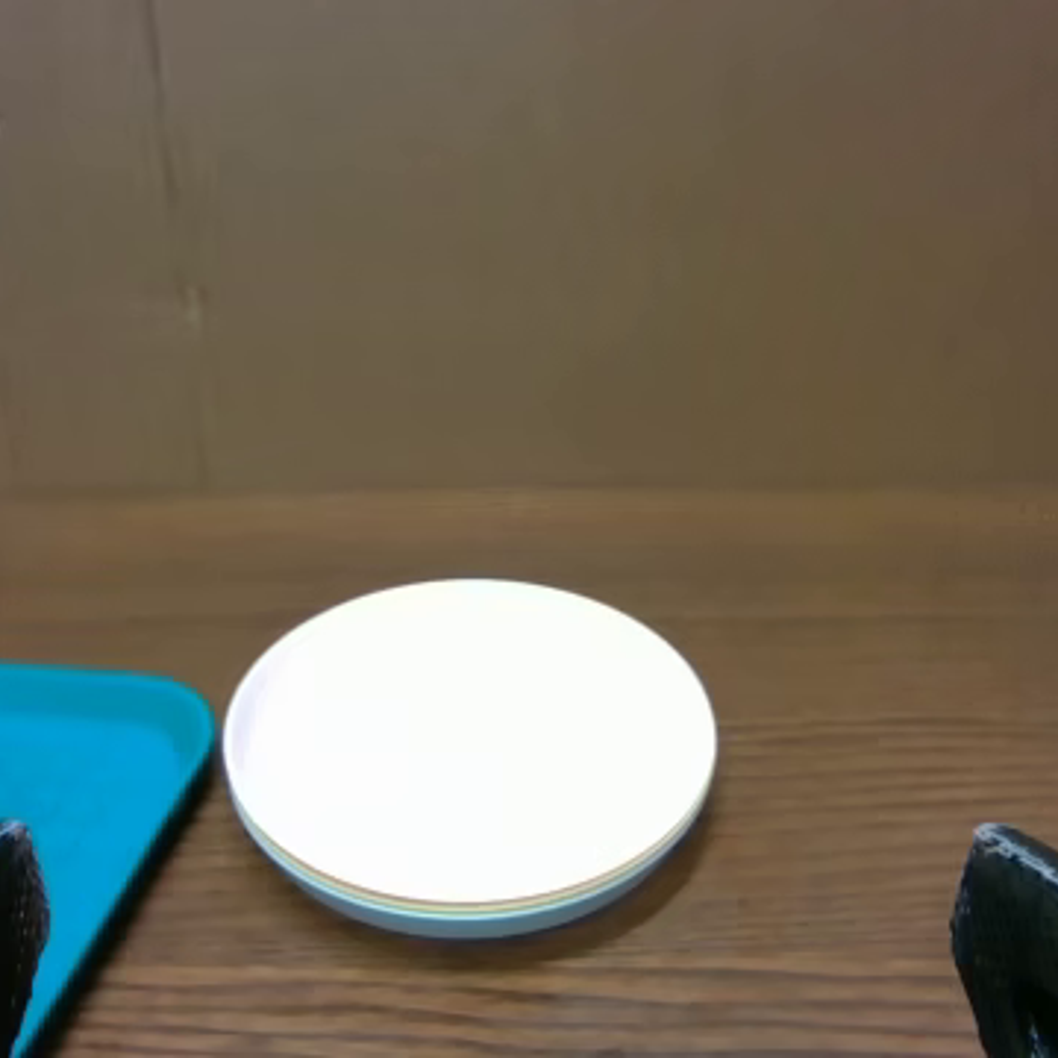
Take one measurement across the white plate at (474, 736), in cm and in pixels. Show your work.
Actual span ≈ 18.3 cm
Edge pixels: (224, 742), (715, 742)
Span in the image = 715 − 224 = 491 px
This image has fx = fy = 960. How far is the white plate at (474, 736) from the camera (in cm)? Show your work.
Depth = focal length × actual span ÷ span in the image = 960 × 18.3 ÷ 491 = 35.8 cm
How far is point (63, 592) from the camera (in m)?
0.519
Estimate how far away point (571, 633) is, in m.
0.426
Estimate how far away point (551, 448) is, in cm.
62.9
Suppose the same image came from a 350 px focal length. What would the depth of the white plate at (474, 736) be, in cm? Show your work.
Depth = focal length × actual span ÷ span in the image = 350 × 18.3 ÷ 491 = 13.0 cm
